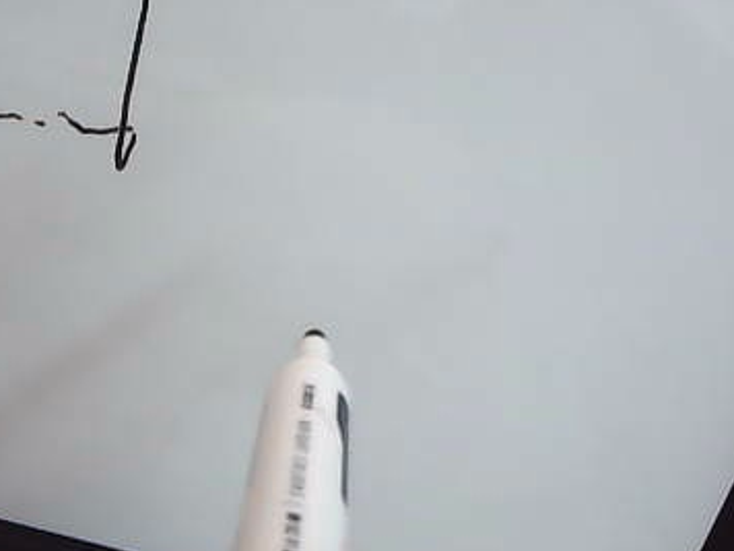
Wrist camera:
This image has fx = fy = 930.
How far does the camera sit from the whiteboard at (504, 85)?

11.7 inches

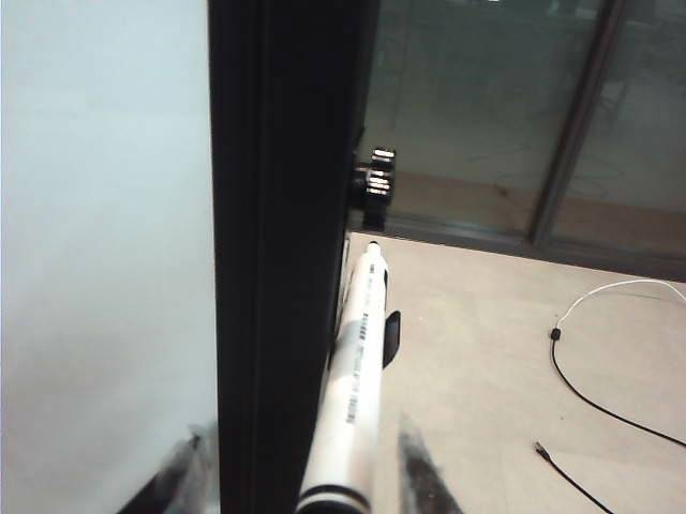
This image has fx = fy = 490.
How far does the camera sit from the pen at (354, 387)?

5.0 inches

